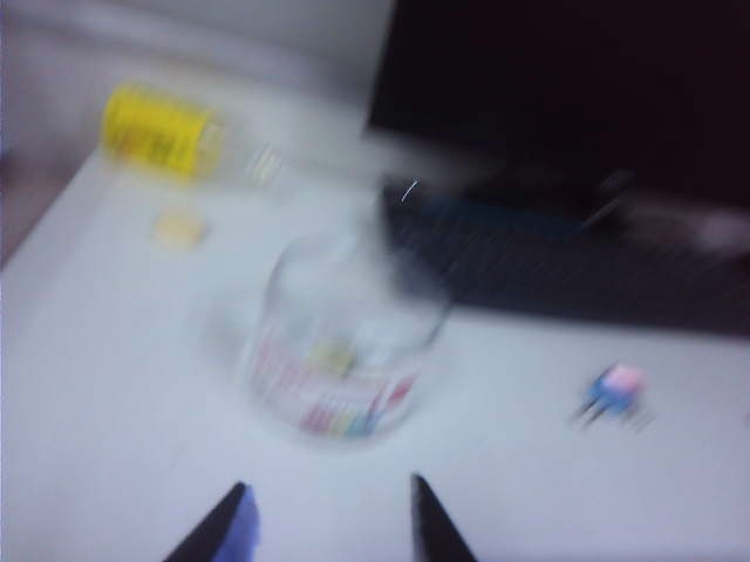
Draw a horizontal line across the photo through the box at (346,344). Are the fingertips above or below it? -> below
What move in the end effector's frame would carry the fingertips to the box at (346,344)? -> left: 0.010 m; down: 0.066 m; forward: 0.137 m
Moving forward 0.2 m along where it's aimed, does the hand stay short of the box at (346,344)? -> no
